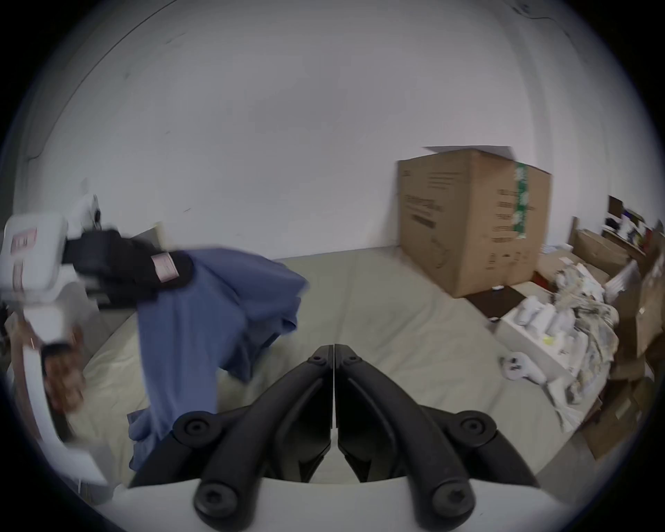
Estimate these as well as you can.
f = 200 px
Operator: What's the camera's distance to the surface at (400, 254)?
(1) 462 millimeters
(2) 1016 millimeters
Robot: 2
Operator: Which sits further from the lens, the surface at (382, 241) or the surface at (471, 321)?
(1) the surface at (471, 321)
(2) the surface at (382, 241)
Robot: 2
Operator: Along the viewing direction, how far away is the surface at (243, 248)?
(1) 1091 millimeters
(2) 735 millimeters
Robot: 1
Operator: How much distance lies between the surface at (264, 137) and the surface at (472, 406), point to point?
(1) 347 millimeters
(2) 1297 millimeters
(3) 180 millimeters
(4) 671 millimeters
Robot: 2
Operator: Find out if the surface at (472, 406) is farther than 120 millimeters from the camera
(1) No
(2) Yes
Robot: 2
Operator: I'm trying to figure out if the surface at (419, 342) or the surface at (264, 137) is closer to the camera. Which?
(1) the surface at (264, 137)
(2) the surface at (419, 342)
Robot: 2
Operator: Estimate the distance that separates the surface at (400, 254) and the surface at (243, 248).
(1) 898 millimeters
(2) 626 millimeters
(3) 437 millimeters
Robot: 1
